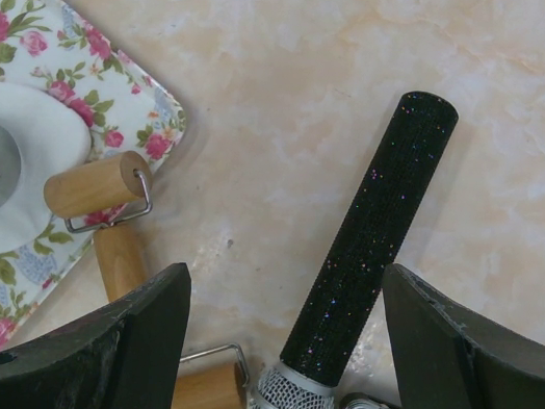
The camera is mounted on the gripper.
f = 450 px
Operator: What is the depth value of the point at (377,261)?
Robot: 26.5 cm.
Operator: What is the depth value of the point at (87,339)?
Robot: 8.5 cm.
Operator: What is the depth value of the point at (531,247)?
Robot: 29.3 cm.
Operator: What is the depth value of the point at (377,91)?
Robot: 31.0 cm.
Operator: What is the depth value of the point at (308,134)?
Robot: 31.1 cm.
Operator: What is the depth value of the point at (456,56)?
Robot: 30.9 cm.
